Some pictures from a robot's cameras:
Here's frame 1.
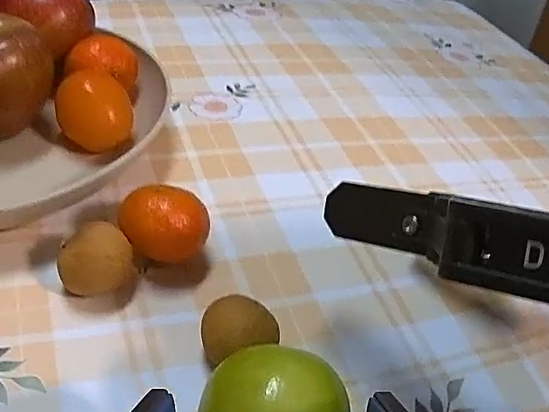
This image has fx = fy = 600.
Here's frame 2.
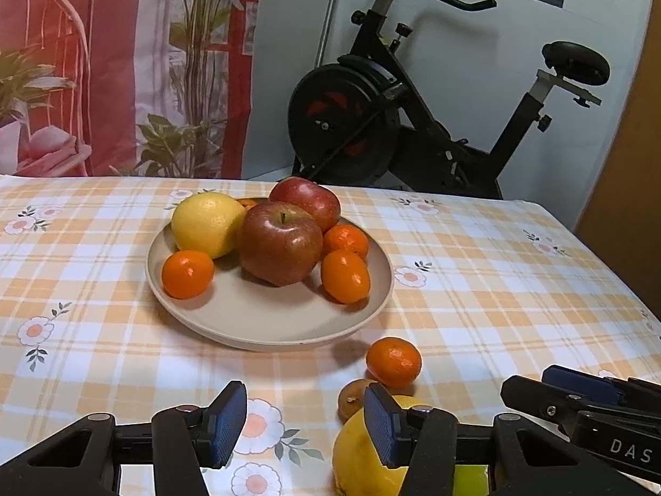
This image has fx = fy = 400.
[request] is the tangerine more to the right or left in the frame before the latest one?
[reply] left
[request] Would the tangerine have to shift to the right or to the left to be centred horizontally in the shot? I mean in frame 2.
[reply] right
